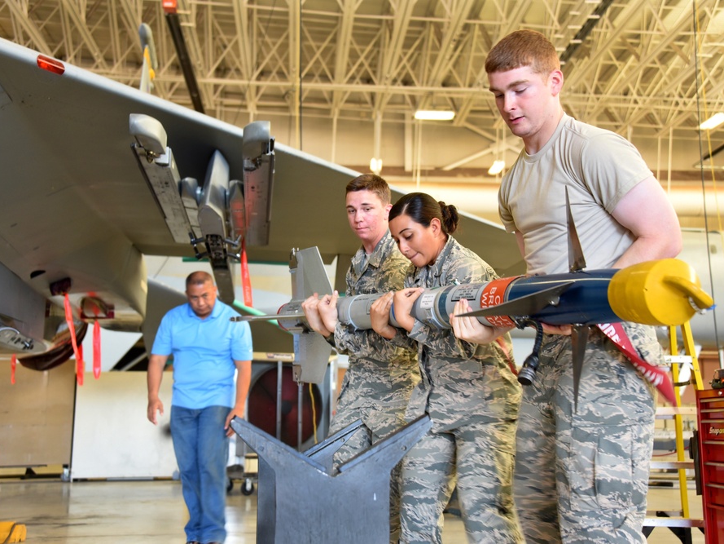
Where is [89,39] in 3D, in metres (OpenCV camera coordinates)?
(-5.15, -4.38, 13.05)

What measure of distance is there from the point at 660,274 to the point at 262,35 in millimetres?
14624

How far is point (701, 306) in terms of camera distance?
1.51 metres

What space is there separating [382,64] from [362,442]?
12.9m

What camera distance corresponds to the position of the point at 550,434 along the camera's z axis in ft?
6.93

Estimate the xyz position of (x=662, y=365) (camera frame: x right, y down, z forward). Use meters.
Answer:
(0.85, 0.26, 1.92)

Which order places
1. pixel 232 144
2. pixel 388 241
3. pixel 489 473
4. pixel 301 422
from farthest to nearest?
pixel 301 422
pixel 232 144
pixel 388 241
pixel 489 473

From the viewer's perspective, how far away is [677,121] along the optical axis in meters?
15.6

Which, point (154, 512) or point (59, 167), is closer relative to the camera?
point (59, 167)

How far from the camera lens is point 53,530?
5.23 metres

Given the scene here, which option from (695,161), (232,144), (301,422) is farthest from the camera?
(695,161)

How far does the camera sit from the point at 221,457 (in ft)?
14.7

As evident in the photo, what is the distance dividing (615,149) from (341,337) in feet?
5.21

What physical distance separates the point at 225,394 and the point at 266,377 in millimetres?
4926

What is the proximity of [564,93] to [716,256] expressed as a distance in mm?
7237

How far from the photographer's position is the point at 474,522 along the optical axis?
2.44 meters

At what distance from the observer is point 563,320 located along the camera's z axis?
1864 millimetres

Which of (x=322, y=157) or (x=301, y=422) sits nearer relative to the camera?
(x=301, y=422)

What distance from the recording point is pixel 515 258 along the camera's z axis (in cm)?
616

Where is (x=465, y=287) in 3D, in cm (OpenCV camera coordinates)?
(37, 5, 243)

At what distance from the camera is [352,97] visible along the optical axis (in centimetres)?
1712

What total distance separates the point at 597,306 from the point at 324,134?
16.2 metres

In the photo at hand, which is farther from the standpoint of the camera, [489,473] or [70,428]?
[70,428]
